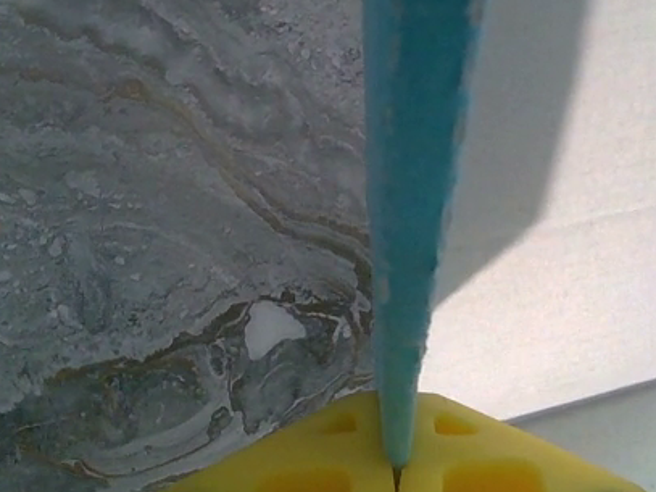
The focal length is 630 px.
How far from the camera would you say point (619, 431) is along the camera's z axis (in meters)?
0.139

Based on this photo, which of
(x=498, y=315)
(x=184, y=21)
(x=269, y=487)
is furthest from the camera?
(x=184, y=21)

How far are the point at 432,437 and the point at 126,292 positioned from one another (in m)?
0.146

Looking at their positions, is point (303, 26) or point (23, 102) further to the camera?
point (303, 26)

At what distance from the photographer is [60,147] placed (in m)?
0.197

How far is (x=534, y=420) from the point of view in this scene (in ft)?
0.441

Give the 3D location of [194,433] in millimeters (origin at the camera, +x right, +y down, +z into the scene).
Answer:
(-41, 58, 208)

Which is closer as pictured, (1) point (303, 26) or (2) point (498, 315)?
(2) point (498, 315)

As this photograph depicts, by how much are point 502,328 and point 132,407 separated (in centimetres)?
12.6

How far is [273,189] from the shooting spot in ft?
0.743

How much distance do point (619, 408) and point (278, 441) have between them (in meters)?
0.093

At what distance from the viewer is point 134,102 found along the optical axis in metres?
0.208

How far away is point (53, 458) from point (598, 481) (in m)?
0.167

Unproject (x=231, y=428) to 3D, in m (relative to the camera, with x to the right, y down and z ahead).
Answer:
(-0.031, 0.059, 0.213)

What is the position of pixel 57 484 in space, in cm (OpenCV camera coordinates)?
(-7.6, 6.7, 19.0)

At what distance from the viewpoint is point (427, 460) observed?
0.072 metres

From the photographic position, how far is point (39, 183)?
194mm

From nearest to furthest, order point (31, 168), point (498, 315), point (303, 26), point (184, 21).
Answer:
point (498, 315)
point (31, 168)
point (184, 21)
point (303, 26)

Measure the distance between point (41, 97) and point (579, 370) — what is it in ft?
0.557

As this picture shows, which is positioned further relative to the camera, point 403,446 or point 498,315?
point 498,315

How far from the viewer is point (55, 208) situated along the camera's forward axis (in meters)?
0.195

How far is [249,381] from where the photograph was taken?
0.711ft
